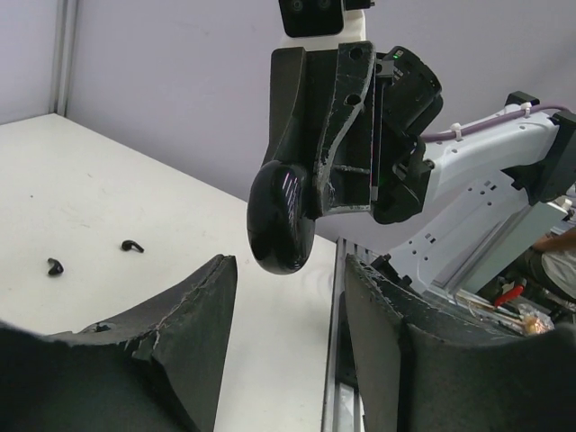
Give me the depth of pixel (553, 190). around 0.439 metres
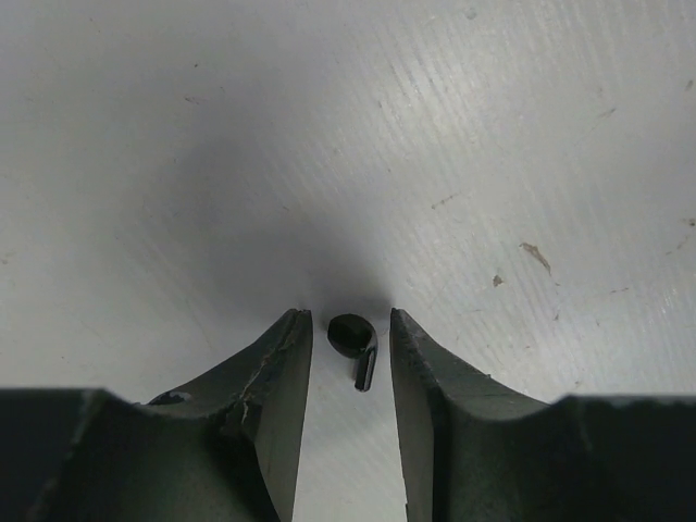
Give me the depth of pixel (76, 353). around 0.151 metres
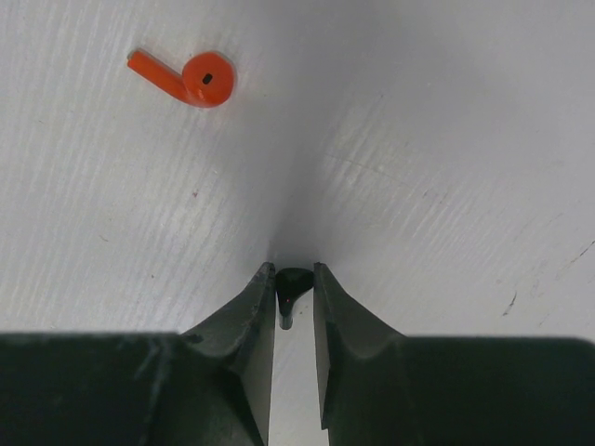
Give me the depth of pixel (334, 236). around 0.148 metres
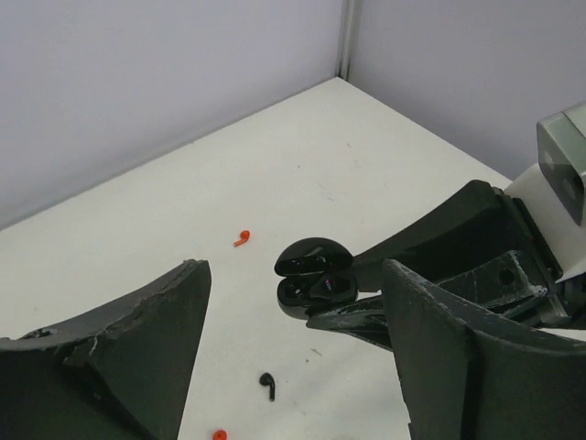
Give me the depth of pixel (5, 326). around 0.473 metres
